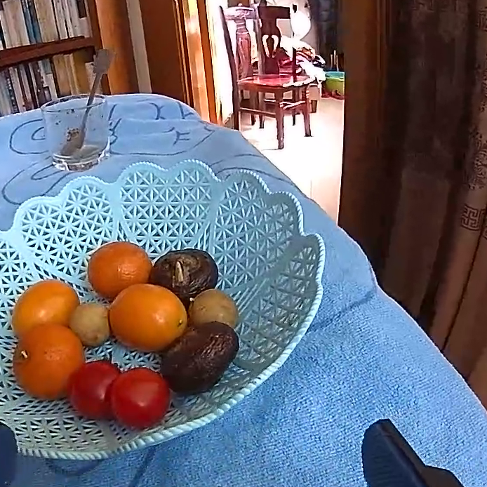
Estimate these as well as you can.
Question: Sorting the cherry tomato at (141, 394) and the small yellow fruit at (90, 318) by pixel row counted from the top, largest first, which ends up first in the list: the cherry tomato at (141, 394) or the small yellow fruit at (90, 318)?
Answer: the cherry tomato

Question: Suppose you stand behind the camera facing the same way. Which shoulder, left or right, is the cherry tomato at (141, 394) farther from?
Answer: right

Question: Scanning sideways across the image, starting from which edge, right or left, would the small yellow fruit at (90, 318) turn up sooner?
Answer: left

